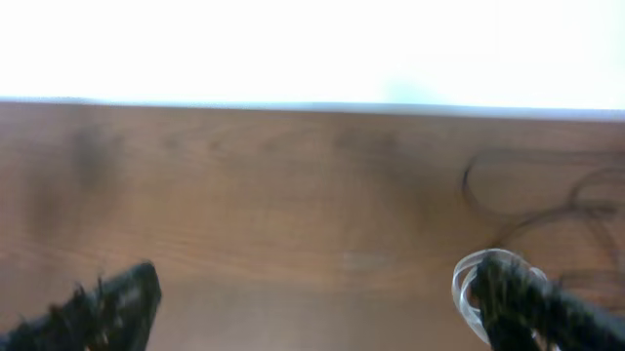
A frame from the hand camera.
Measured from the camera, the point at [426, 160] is 0.57 m away.
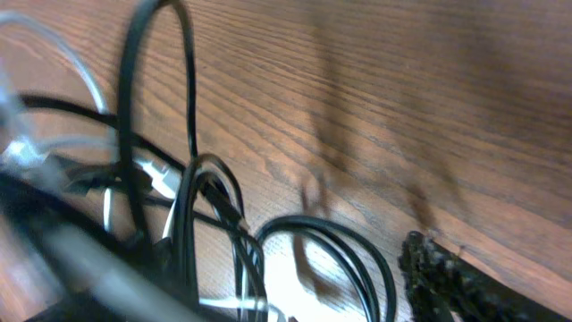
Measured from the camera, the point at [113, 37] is 0.38 m away.
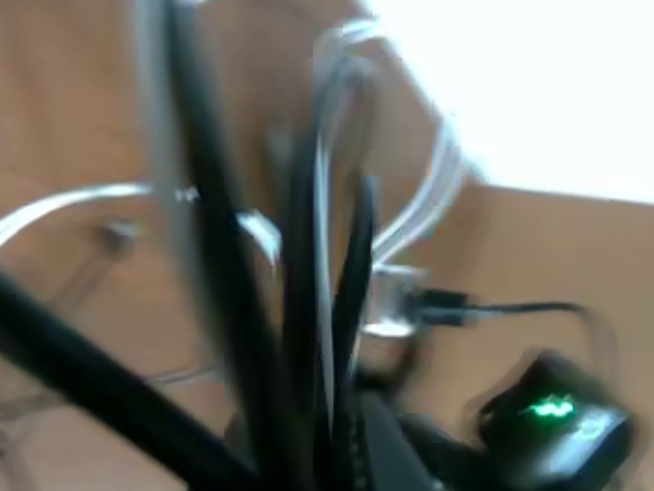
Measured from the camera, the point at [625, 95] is 0.66 m away.
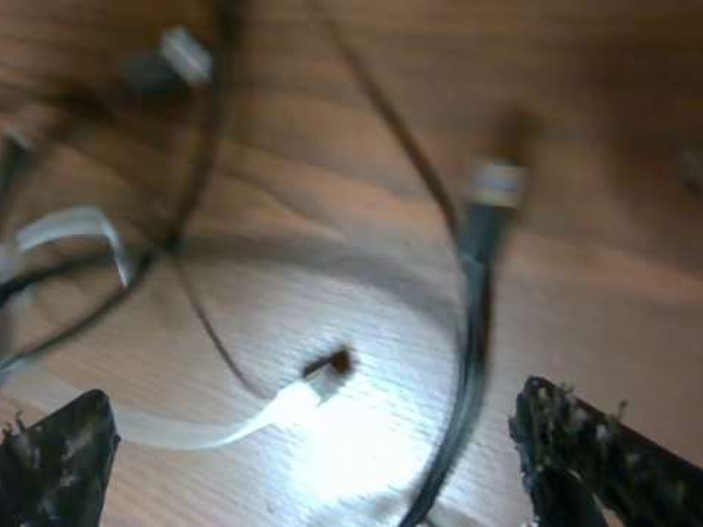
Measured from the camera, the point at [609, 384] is 0.16 m away.
